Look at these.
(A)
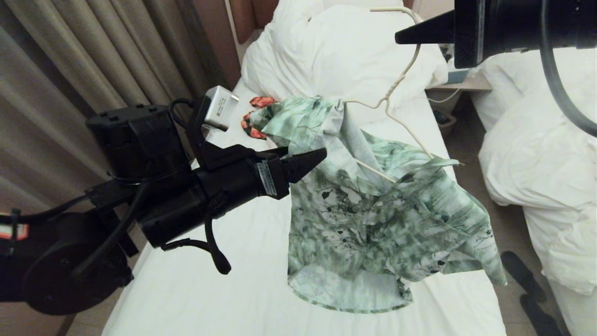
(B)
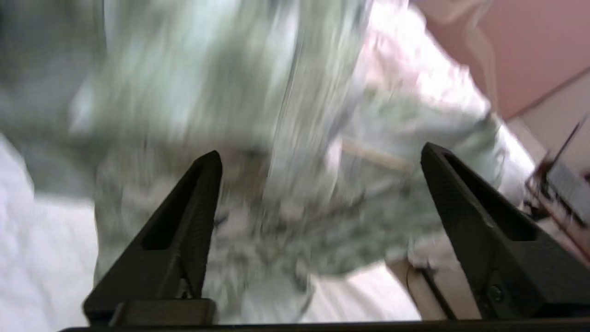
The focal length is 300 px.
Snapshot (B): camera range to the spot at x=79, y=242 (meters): 0.50
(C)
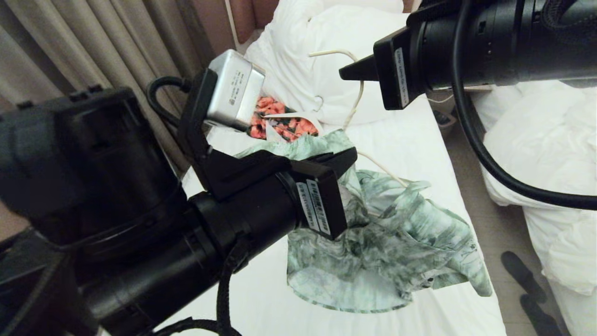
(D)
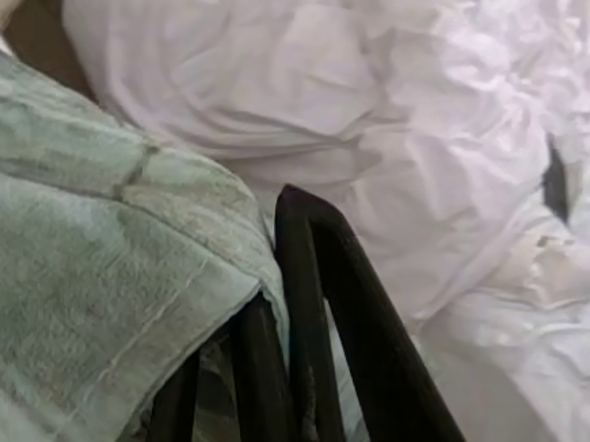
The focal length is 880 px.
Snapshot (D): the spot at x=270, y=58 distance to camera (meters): 1.27
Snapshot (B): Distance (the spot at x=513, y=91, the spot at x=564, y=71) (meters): 0.33
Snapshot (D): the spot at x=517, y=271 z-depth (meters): 1.21
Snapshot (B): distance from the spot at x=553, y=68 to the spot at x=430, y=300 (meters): 2.07
